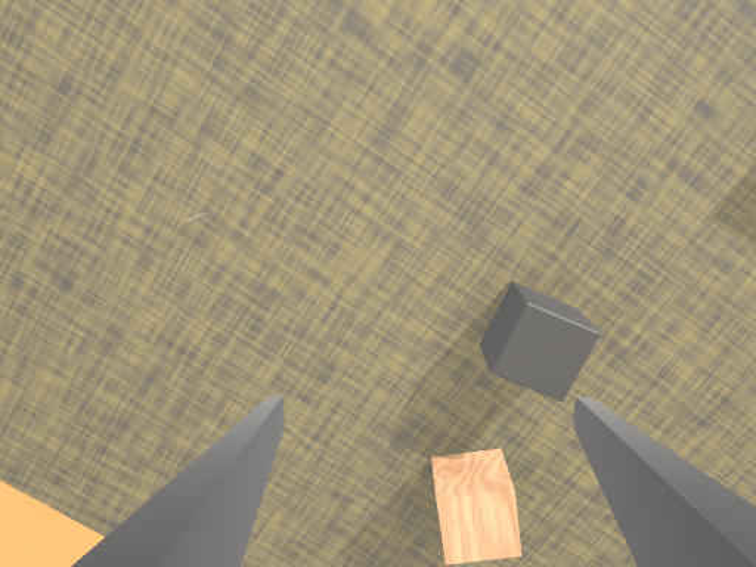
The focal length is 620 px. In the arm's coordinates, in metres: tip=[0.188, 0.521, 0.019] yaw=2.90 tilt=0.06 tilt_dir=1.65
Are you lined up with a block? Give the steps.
Block: pixel (538, 341)
Going straight down, the gripper lands at: (413, 294)
Gap right in the image ≈ 0.046 m
Gap up in the image ≈ -0.009 m
Image right, in the arm's axes = (cos(yaw), sin(yaw)) = (cos(2.90), sin(2.90)) = (-0.971, 0.239)
Image up, in the arm's axes = (-sin(yaw), cos(yaw)) = (-0.239, -0.971)
Move = gap right × image right + gap up × image up = 0.046 × (-0.971, 0.239) + (-0.009) × (-0.239, -0.971) = (-0.043, 0.020) m
Target = tip + move = (0.188, 0.521) + (-0.043, 0.020) = (0.145, 0.541) m
Distance to move = √((-0.043)² + 0.020²) = 0.047 m
Lined up (within 0.02 m)? 0.047 ≥ 0.02, so no
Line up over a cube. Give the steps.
Cube: pixel (476, 507)
Going straight down, the gripper lands at: (413, 294)
Gap right in the image ≈ 0.025 m
Gap up in the image ≈ -0.079 m
Image right, in the arm's axes = (cos(yaw), sin(yaw)) = (cos(2.90), sin(2.90)) = (-0.971, 0.239)
Image up, in the arm's axes = (-sin(yaw), cos(yaw)) = (-0.239, -0.971)
Move = gap right × image right + gap up × image up = 0.025 × (-0.971, 0.239) + (-0.079) × (-0.239, -0.971) = (-0.005, 0.083) m
Target = tip + move = (0.188, 0.521) + (-0.005, 0.083) = (0.183, 0.604) m
Distance to move = √((-0.005)² + 0.083²) = 0.083 m
Lined up to begin with (within 0.02 m)? 0.083 ≥ 0.02, so no
